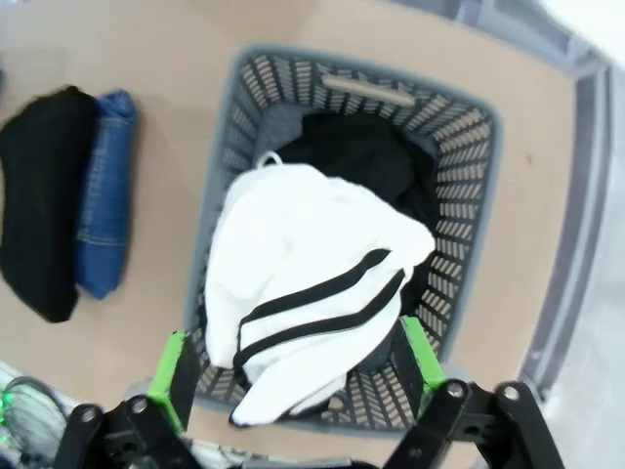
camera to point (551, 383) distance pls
1276 mm
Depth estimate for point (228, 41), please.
358 mm
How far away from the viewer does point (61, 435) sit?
568 mm
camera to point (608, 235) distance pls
1176 mm
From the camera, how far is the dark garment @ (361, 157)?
306 mm
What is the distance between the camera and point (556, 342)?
1341 mm
